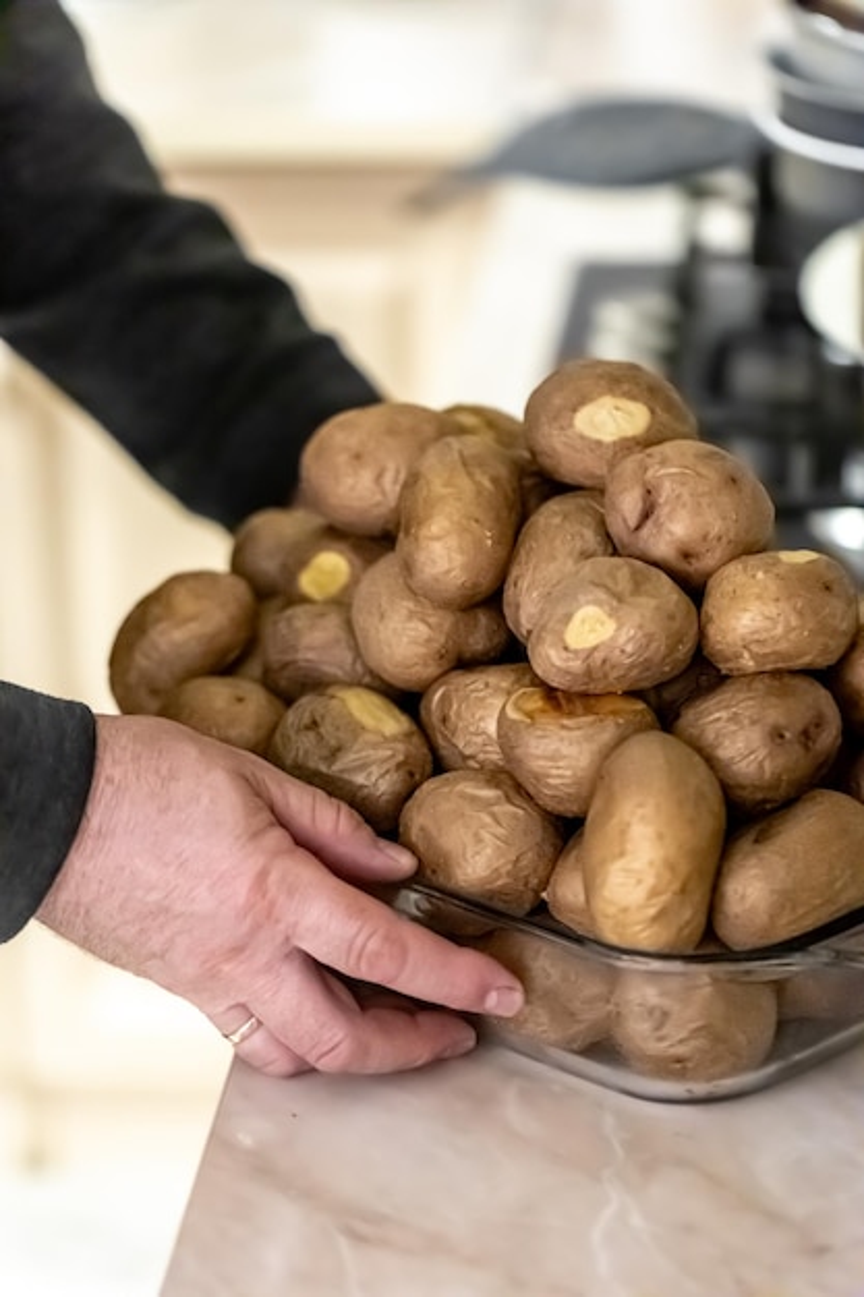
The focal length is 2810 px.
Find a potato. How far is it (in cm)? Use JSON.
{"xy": [653, 844], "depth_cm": 104.9}
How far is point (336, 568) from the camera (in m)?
1.254
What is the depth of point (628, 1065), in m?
1.117
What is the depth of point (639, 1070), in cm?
111.3
